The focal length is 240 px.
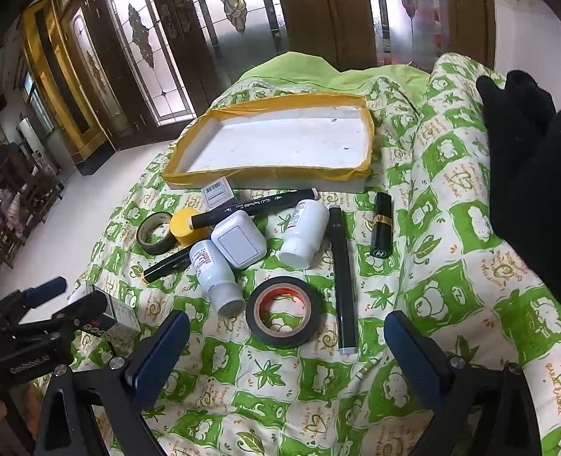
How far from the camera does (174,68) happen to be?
1235 millimetres

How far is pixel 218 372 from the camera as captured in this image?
0.169m

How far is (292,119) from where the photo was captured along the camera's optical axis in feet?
1.288

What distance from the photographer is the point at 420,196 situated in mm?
168

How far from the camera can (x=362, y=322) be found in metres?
0.175

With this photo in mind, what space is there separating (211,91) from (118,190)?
3.469ft

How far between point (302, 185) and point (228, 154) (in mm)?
167

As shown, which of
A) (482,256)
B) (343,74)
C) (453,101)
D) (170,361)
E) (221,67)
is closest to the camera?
(170,361)

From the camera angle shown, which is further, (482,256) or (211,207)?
(211,207)

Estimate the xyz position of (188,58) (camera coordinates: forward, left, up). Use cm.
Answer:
(115.1, 59.8, 111.1)

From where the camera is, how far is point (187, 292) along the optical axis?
228 millimetres

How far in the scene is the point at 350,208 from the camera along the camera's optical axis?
24.9 cm

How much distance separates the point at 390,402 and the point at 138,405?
13.0 cm

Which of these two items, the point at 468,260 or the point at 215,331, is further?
the point at 215,331

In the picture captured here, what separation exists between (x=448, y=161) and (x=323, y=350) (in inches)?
7.21

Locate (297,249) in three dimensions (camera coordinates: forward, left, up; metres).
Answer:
(0.200, -0.014, -0.019)

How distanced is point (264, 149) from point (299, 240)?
207 mm

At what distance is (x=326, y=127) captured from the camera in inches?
14.09

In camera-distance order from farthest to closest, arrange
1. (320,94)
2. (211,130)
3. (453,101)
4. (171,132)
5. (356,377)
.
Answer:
(171,132) > (211,130) > (320,94) > (453,101) > (356,377)

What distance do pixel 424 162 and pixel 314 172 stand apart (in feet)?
0.382

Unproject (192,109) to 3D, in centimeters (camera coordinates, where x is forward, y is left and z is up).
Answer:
(150.7, 65.3, 88.6)

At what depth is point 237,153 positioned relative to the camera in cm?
36.6

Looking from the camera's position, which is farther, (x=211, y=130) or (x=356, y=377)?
(x=211, y=130)
